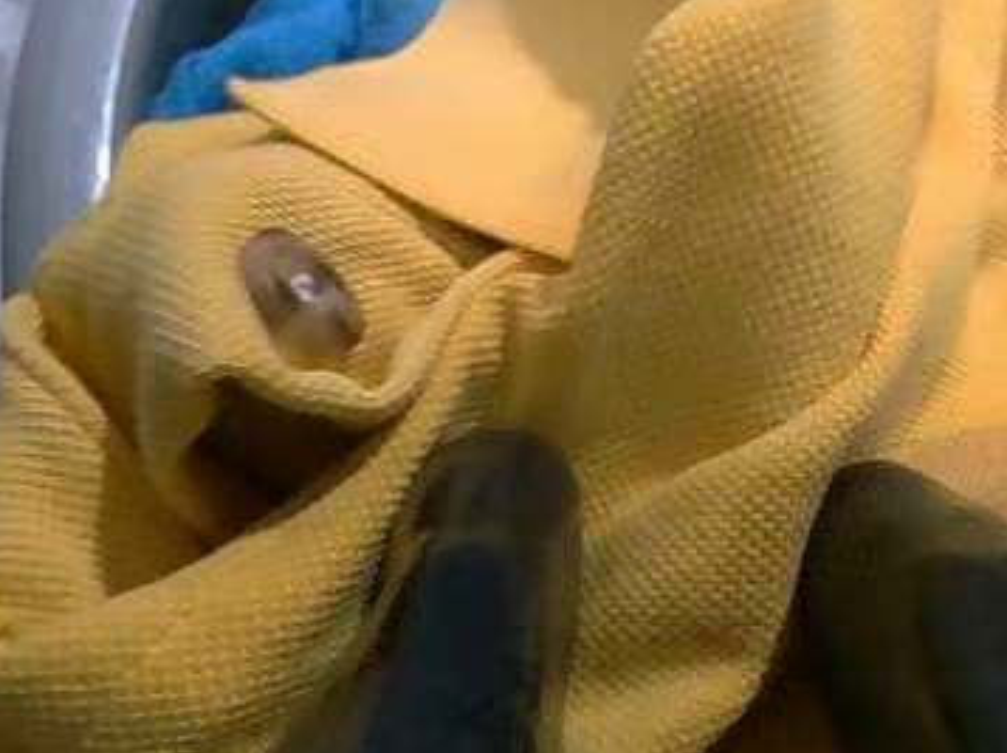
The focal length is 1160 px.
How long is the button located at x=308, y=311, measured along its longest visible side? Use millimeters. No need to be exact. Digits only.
14
